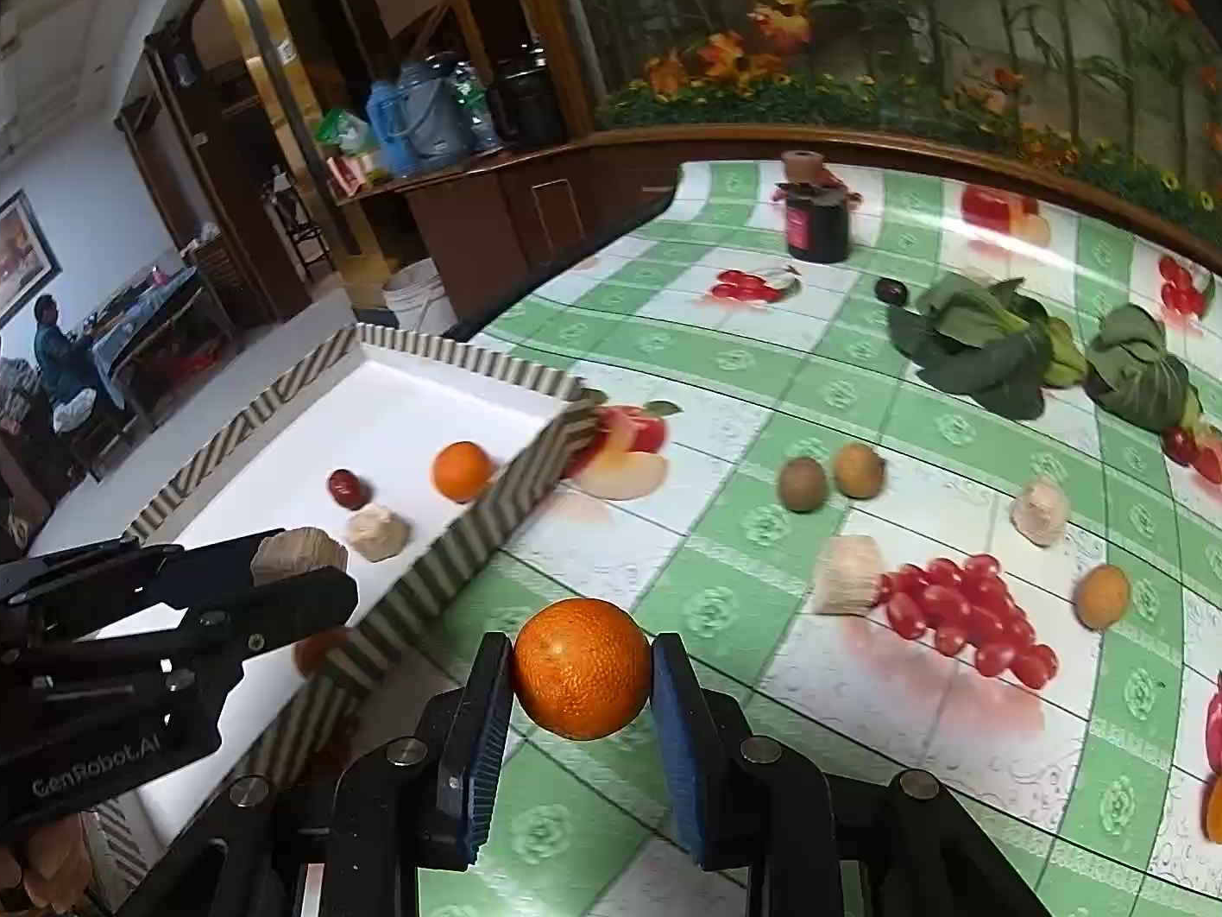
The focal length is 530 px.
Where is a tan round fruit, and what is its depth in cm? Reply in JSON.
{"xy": [857, 468], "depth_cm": 20.2}
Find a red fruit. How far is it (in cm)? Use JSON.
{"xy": [996, 655], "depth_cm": 14.9}
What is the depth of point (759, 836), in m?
0.06
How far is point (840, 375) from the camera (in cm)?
27.1
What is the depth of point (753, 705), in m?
0.17
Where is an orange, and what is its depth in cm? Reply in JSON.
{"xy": [583, 663], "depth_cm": 10.7}
